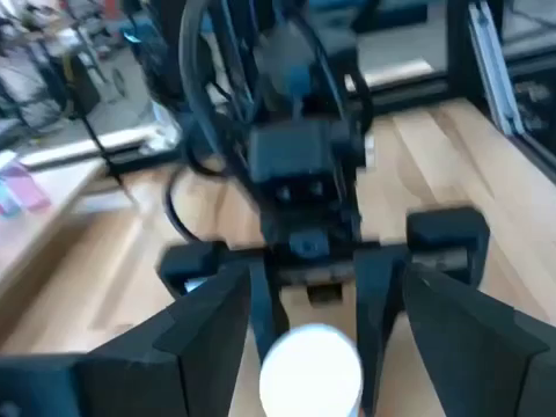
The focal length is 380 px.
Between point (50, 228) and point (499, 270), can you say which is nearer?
point (499, 270)

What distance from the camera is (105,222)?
0.452 metres

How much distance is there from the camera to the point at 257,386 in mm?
236

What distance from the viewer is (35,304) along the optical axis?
0.363 metres

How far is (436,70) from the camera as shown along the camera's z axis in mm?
512

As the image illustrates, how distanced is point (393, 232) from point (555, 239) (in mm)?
117

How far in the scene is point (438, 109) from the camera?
471 mm

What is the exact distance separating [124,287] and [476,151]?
371mm

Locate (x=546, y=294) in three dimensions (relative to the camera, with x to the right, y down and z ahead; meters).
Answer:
(0.172, 0.055, 0.231)

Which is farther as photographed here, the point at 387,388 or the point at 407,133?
the point at 407,133

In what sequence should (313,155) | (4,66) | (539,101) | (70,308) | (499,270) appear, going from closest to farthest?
(313,155), (499,270), (70,308), (539,101), (4,66)

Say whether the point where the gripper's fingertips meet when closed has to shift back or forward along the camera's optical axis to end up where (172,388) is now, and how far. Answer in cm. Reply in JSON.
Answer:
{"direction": "back", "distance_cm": 5.4}

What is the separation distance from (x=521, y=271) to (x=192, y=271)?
0.220 metres

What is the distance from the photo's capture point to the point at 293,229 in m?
0.216

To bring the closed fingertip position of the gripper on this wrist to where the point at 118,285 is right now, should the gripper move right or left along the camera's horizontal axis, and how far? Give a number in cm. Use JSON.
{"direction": "left", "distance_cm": 16.3}

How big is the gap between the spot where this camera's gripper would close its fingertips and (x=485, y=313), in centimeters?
4.6

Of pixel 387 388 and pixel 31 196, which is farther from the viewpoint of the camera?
pixel 31 196

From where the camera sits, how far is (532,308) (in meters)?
0.227

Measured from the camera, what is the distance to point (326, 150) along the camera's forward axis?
177 mm

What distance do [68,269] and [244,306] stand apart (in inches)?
14.46

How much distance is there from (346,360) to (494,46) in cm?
39.8

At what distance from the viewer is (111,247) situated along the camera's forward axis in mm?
407

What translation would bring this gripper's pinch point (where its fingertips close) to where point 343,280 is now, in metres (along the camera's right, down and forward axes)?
(0.025, 0.024, 0.118)

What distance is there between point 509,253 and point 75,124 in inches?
154.40

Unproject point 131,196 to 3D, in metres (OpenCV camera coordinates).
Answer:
(-0.188, -0.016, 0.490)

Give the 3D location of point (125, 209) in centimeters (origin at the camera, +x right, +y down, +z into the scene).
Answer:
(-18.7, 0.1, 46.8)

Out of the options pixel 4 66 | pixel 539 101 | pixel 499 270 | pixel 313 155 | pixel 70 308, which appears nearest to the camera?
pixel 313 155
